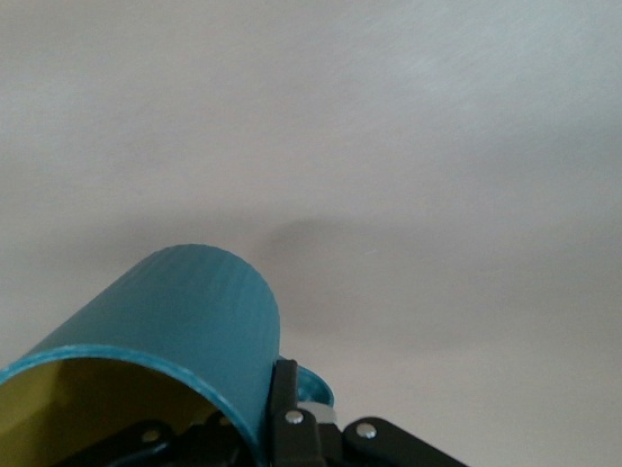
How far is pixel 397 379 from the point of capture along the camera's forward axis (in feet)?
0.962

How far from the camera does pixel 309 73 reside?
25.5cm

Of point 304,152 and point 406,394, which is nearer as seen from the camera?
point 304,152

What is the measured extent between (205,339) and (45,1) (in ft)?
0.786

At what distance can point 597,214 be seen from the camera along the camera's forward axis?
0.268 m

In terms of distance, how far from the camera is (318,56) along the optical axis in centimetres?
25.3

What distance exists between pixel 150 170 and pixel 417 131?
6.52 inches

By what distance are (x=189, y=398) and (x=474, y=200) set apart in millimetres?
195

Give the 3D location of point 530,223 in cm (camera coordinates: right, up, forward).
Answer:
(13.5, 0.6, 27.0)

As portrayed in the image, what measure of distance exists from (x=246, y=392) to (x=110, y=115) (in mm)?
210

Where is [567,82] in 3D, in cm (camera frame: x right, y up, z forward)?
(14.9, 8.8, 25.3)

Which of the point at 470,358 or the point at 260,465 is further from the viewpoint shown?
the point at 470,358

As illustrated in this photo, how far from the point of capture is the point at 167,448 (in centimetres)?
10.7

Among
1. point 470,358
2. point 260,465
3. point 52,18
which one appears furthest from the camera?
point 470,358

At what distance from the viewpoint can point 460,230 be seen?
272 mm

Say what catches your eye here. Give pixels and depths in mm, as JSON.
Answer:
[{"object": "cup", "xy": [190, 313], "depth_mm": 126}]

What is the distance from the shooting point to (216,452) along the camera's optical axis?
3.91 inches

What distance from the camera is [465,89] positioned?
0.255 meters
